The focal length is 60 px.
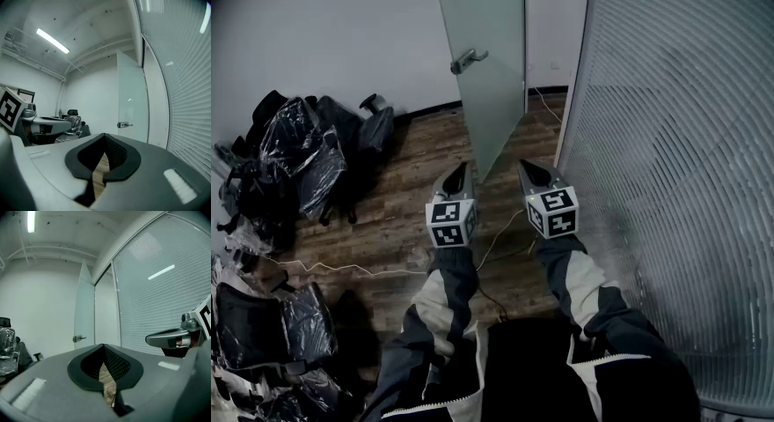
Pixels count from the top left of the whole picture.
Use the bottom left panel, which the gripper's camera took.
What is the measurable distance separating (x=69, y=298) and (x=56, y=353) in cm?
133.0

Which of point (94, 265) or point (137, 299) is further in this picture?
point (94, 265)

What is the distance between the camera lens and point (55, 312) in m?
1.161

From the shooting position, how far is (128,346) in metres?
0.588

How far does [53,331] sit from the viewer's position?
3.588 feet

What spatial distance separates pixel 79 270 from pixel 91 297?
1.193m

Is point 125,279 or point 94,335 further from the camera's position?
point 94,335

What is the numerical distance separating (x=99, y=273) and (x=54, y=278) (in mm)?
1187

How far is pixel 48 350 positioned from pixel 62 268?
2173 mm

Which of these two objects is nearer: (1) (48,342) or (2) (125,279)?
(2) (125,279)

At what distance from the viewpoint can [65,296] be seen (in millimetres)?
1316

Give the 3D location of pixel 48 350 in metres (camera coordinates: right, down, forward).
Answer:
(-1.234, 0.765, 0.964)

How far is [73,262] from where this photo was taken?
150.4 cm

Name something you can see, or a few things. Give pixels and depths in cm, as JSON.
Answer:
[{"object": "door", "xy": [84, 310], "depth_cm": 90.4}]

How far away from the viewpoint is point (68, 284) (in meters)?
1.377

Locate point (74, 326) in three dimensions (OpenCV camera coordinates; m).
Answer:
(-0.327, 0.104, 0.617)

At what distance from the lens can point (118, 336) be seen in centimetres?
67.9

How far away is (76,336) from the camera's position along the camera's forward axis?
617 millimetres
